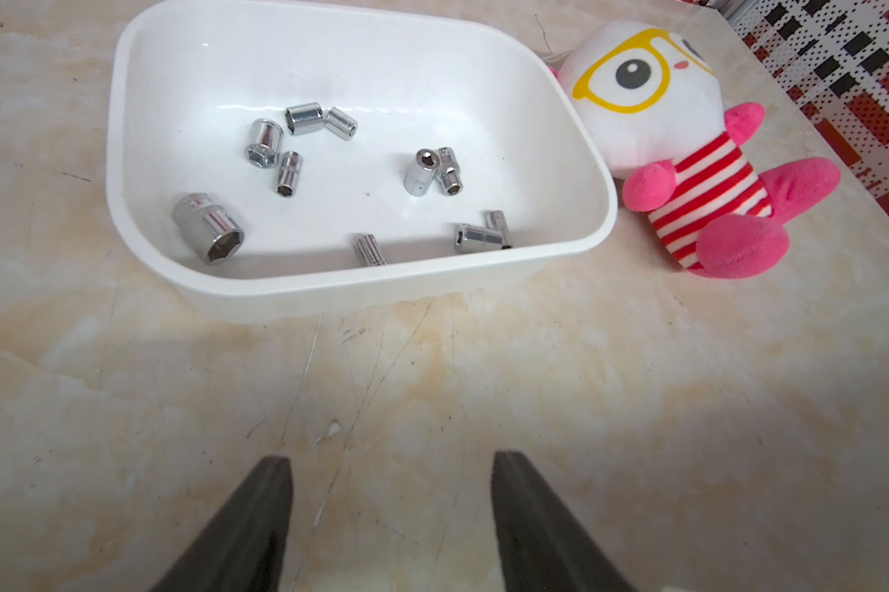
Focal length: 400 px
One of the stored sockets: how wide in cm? 2.4 cm.
